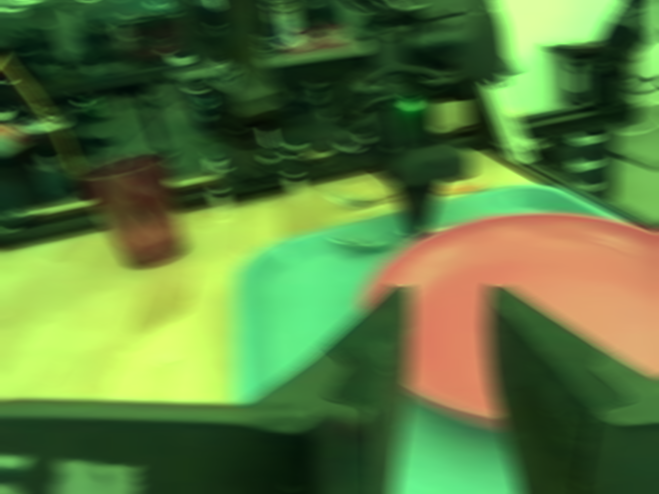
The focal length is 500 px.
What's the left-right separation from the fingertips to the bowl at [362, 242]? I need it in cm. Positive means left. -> +5.1
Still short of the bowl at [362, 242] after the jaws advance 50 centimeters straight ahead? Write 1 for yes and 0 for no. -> 0
